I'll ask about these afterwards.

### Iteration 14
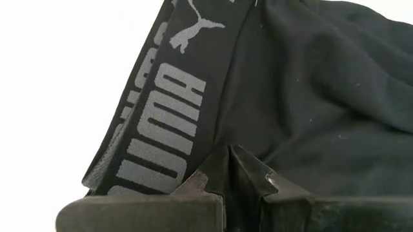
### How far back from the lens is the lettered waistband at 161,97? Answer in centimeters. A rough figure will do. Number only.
11

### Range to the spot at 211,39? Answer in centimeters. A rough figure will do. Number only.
13


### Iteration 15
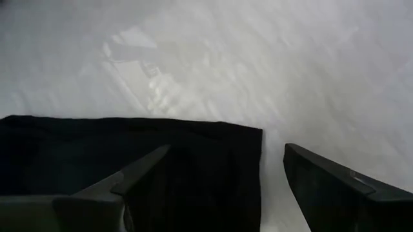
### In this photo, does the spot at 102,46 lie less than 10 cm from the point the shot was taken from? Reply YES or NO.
NO

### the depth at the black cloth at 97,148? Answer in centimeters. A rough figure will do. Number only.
15

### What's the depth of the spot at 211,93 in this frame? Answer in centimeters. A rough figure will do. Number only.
13

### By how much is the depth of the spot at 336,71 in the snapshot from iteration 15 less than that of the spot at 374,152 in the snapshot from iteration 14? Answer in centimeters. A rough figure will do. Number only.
4


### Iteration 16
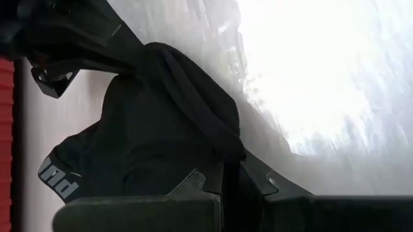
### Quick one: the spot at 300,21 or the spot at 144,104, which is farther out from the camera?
spot at 144,104

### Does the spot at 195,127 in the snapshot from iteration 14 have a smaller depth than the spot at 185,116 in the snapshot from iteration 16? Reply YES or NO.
YES

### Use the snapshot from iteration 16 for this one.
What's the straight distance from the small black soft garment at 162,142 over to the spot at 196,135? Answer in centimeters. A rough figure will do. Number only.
3


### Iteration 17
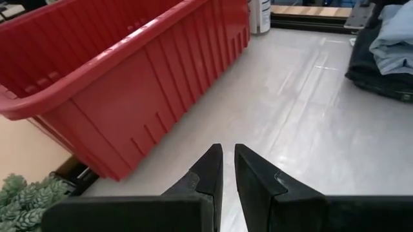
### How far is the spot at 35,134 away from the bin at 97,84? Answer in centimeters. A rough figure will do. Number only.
38

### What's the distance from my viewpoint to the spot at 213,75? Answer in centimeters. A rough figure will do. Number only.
51

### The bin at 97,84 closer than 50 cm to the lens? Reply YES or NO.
YES

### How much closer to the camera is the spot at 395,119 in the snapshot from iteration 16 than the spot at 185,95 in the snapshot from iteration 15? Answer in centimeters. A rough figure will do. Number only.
4

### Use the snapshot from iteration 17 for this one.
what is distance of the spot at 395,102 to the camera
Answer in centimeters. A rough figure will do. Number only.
40

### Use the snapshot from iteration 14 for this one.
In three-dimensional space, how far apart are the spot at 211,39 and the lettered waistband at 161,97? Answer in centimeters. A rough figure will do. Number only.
5

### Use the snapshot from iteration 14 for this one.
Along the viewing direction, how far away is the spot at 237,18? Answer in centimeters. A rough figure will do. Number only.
14

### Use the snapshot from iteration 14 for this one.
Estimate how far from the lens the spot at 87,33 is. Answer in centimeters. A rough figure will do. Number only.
11

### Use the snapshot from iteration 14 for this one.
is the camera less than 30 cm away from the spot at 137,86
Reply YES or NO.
YES

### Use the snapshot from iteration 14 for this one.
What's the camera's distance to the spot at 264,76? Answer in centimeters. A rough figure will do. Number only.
14

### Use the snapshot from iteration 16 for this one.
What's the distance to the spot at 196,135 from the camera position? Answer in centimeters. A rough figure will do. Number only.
14

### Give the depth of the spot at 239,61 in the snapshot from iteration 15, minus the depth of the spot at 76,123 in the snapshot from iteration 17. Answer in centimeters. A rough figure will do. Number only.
-13

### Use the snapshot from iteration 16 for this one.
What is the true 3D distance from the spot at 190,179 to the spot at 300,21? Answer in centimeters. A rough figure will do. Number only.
11

